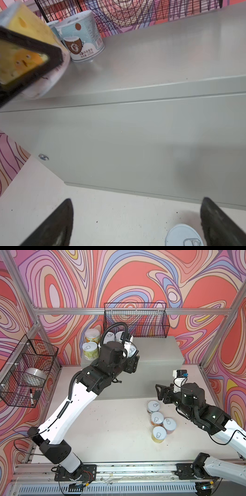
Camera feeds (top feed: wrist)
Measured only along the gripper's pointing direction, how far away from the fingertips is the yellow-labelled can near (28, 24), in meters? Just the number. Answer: 0.111
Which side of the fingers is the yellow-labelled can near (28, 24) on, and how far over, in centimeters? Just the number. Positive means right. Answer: -9.9
